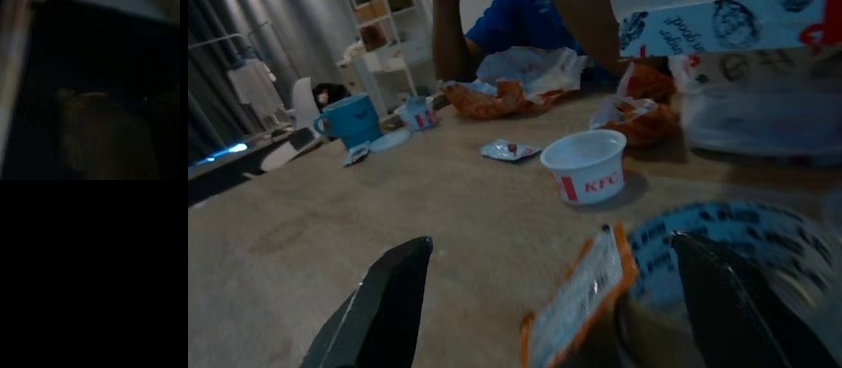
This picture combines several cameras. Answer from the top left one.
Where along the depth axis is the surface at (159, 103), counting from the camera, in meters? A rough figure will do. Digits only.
0.10
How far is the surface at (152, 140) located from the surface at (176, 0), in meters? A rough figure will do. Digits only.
0.64
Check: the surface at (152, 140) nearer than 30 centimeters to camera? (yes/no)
yes
